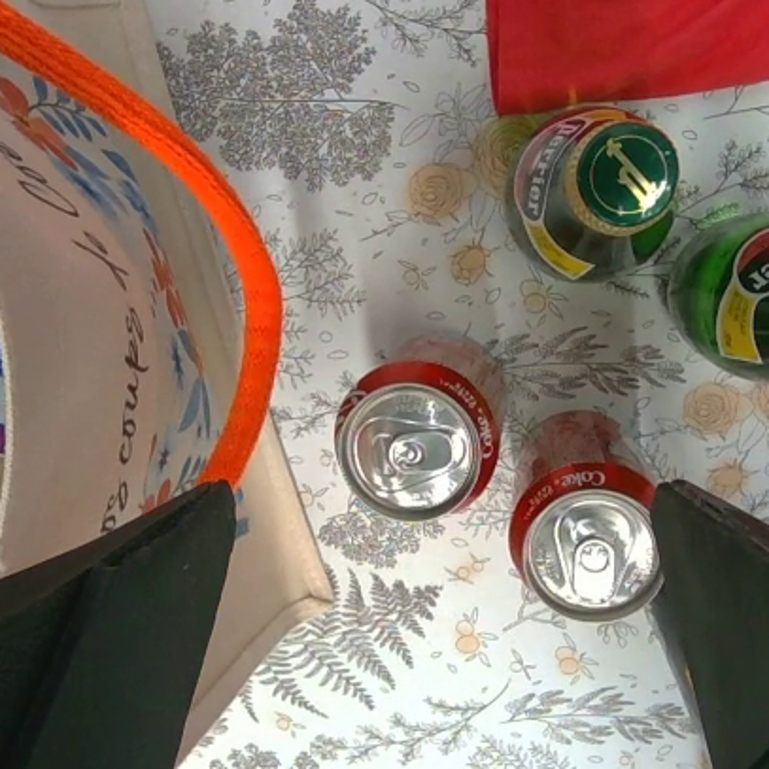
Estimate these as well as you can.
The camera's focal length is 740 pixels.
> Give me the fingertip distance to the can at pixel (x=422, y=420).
About 5.0 in.
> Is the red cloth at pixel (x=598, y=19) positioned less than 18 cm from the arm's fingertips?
Nope.
